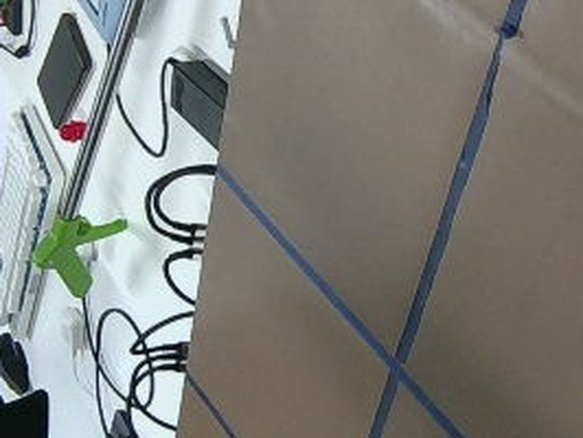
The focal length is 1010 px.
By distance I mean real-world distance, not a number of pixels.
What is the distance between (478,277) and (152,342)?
600 mm

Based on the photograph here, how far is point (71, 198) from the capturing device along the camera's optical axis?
107.2 centimetres

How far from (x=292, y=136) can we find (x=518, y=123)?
21.7 centimetres

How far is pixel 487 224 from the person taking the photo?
1.844 feet

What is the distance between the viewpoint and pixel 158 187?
2.969ft

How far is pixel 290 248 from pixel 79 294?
51.9cm

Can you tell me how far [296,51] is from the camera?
679mm

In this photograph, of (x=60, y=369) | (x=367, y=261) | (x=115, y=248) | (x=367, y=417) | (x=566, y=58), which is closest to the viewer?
(x=566, y=58)

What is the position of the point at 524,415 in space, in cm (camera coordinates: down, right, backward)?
(11.2, 13.3, -57.5)

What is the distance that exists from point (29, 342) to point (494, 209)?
1178 mm

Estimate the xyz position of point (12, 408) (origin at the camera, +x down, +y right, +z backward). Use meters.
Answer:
(0.201, -0.296, -1.091)

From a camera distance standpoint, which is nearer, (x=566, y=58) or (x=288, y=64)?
(x=566, y=58)

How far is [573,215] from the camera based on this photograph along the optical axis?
508 millimetres

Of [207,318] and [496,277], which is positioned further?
[207,318]

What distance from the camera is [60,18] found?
1.175 meters

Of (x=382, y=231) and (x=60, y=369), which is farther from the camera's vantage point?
(x=60, y=369)

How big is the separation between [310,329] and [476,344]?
0.602 ft

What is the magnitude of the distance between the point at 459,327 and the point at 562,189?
0.424ft

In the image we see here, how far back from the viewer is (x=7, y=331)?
163.7 centimetres

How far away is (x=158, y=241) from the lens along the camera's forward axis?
110.1 cm

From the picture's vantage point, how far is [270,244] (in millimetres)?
770

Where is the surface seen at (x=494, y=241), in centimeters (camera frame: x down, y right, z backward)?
(1.3, 11.3, -56.2)

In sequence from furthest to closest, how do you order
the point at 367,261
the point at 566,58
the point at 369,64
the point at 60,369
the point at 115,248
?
the point at 60,369 → the point at 115,248 → the point at 367,261 → the point at 369,64 → the point at 566,58
